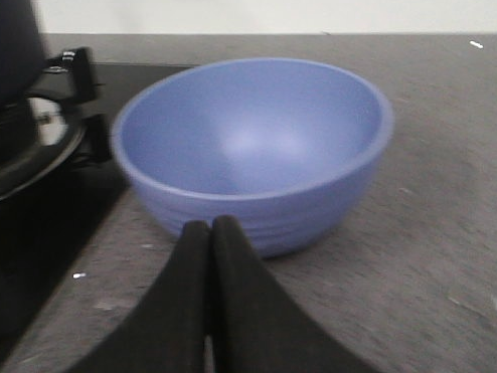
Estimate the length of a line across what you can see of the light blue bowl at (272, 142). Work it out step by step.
Actual size ≈ 14.3 cm
Opposite edges: (118, 117), (370, 178)
Apparent size = √((370 − 118)² + (178 − 117)²) = 259 px
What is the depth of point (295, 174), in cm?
31.3
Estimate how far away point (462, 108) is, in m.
0.39
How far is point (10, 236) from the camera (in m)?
0.31
